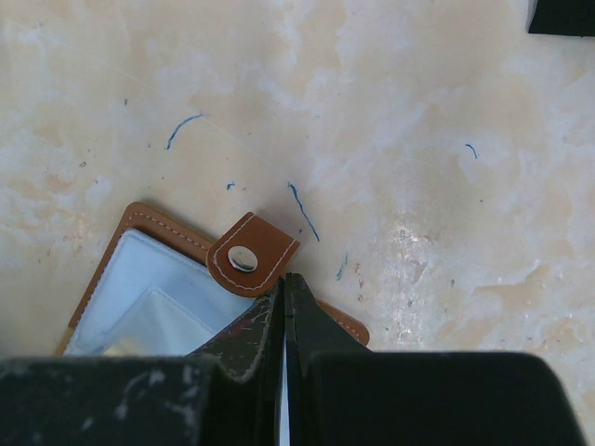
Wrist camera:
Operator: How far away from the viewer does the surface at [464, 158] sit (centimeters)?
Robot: 14.9
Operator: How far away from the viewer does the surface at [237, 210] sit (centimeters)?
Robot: 15.3
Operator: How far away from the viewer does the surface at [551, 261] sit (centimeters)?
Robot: 15.2
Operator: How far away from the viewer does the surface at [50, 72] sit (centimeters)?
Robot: 14.9
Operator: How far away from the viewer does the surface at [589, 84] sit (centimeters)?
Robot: 14.5
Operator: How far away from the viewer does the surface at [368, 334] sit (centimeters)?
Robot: 15.6
